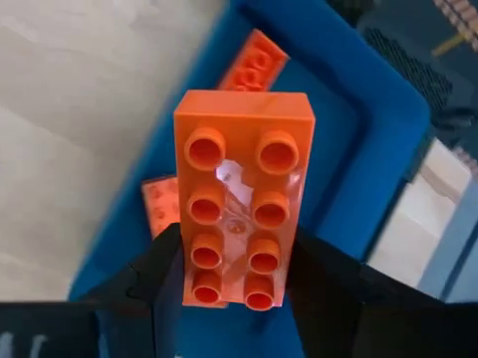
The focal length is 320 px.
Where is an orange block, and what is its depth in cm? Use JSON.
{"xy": [243, 130], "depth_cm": 7.0}
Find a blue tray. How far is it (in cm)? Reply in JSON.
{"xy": [369, 107], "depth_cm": 28.2}
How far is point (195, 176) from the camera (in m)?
0.077
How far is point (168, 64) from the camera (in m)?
0.246
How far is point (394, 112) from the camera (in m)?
0.264
